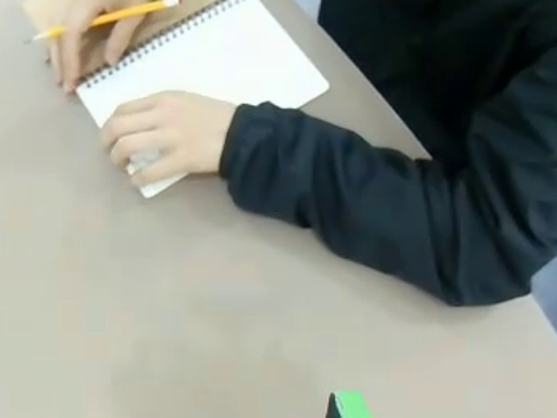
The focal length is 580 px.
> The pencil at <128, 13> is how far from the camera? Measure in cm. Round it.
That's 52 cm.
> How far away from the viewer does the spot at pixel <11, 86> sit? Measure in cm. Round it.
Around 54 cm.
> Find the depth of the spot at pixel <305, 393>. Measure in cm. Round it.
Roughly 48 cm from the viewpoint.
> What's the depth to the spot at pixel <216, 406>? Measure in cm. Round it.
The spot at pixel <216, 406> sits about 47 cm away.
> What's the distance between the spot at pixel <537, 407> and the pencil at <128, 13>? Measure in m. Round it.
My estimate is 0.53 m.
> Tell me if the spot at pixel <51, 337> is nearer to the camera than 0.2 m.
no
